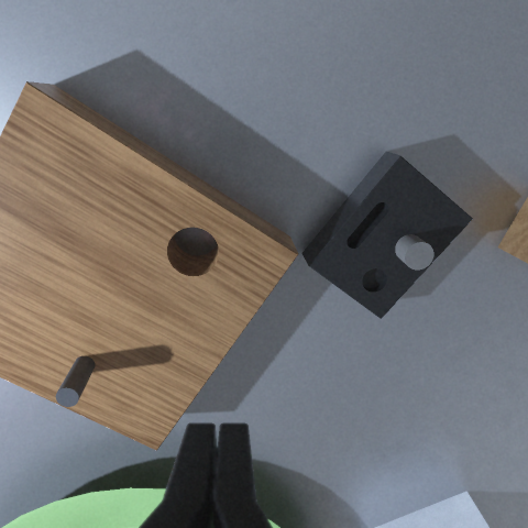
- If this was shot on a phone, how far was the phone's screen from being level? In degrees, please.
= 20
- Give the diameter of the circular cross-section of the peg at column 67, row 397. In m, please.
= 0.01
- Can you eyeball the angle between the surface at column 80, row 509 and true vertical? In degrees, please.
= 63
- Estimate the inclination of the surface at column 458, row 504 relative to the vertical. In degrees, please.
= 0
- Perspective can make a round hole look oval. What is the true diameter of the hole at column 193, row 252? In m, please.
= 0.02
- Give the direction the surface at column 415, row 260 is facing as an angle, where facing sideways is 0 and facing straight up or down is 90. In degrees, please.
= 90
